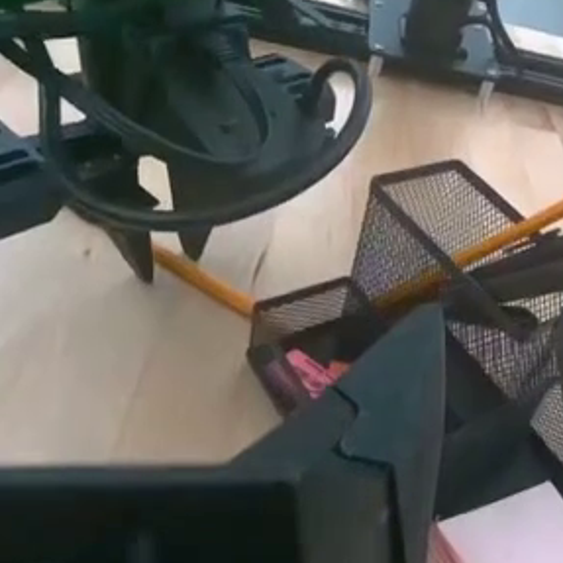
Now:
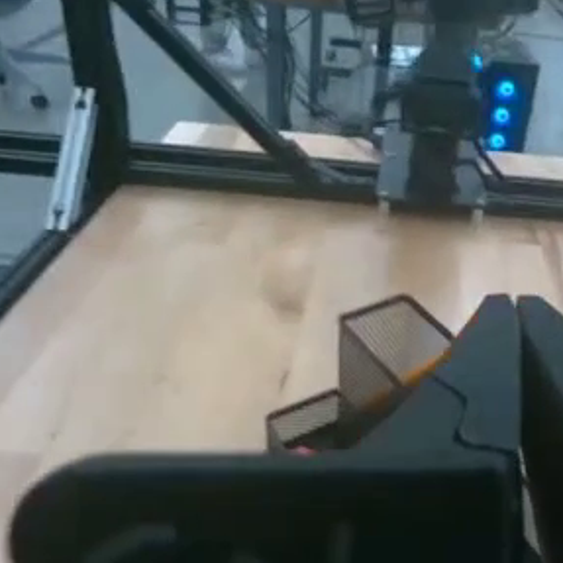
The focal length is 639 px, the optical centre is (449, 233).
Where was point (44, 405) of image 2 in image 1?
out of view
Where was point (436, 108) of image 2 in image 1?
out of view
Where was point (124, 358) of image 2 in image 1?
hidden
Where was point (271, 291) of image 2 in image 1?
hidden
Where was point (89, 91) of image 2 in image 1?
out of view
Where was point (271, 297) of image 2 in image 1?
hidden
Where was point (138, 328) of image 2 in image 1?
hidden
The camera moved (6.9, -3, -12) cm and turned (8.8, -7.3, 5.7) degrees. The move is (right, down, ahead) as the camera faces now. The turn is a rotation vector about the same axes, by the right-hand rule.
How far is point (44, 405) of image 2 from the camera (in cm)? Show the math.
Same point in image 1: out of view, so can't triangulate
Depth ≈ 43.0 cm
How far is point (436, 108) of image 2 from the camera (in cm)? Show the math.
Same point in image 1: out of view, so can't triangulate
Depth ≈ 68.2 cm
